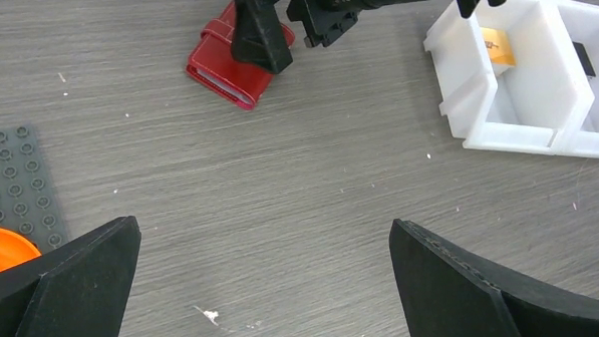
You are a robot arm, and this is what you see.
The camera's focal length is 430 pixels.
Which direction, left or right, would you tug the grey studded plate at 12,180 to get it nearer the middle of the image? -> Right
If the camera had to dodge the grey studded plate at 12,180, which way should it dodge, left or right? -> Right
